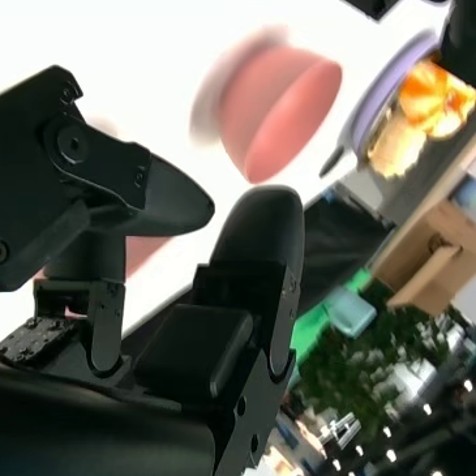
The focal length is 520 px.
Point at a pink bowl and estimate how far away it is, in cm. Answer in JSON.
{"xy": [275, 102], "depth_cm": 36.7}
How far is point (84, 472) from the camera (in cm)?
7.0
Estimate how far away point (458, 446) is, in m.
4.970
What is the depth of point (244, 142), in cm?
38.9
